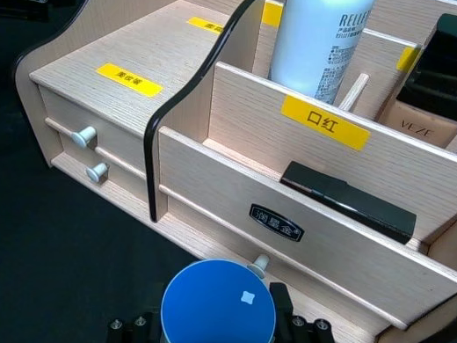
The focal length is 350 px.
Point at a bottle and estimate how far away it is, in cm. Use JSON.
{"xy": [327, 10], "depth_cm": 16.5}
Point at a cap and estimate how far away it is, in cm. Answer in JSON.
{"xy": [444, 84], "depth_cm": 17.5}
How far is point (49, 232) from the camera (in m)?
0.25
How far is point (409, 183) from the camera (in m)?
0.18
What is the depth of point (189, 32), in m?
0.28
